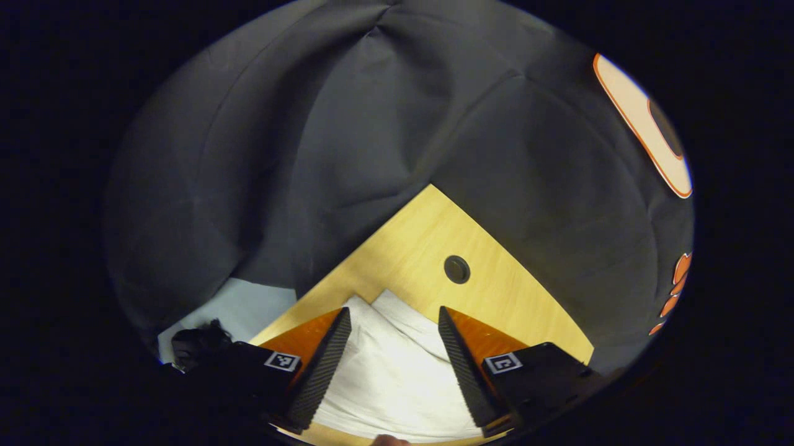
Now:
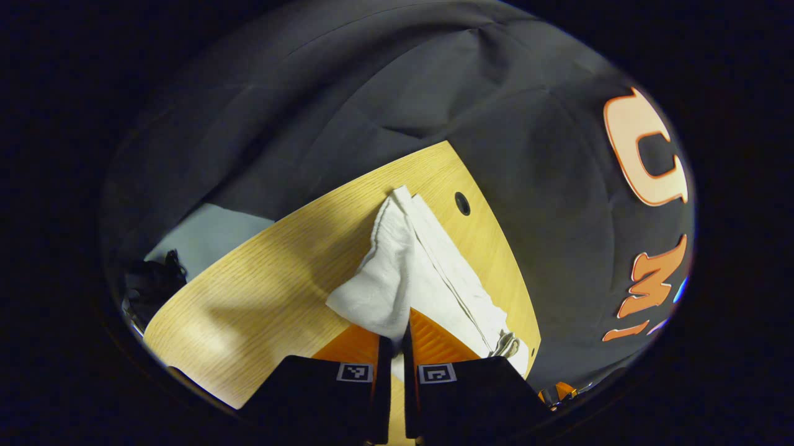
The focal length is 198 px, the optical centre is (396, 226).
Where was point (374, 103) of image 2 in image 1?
[318, 181]
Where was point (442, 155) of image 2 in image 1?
[423, 212]
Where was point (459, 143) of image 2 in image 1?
[446, 183]
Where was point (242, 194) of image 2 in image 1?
[262, 271]
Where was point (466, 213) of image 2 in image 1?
[464, 279]
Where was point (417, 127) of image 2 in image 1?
[378, 192]
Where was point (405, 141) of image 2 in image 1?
[379, 205]
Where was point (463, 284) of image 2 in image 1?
hidden
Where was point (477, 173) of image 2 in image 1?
[479, 214]
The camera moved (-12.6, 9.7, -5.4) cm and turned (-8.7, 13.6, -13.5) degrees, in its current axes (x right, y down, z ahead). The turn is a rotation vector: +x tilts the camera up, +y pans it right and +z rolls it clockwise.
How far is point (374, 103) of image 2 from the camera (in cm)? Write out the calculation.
Same point in image 1: (318, 181)
Lens distortion: too large to triangulate
Estimated depth ~ 30.1 cm
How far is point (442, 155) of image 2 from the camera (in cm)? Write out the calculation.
Same point in image 1: (423, 212)
Lens distortion: too large to triangulate
Estimated depth ~ 40.4 cm
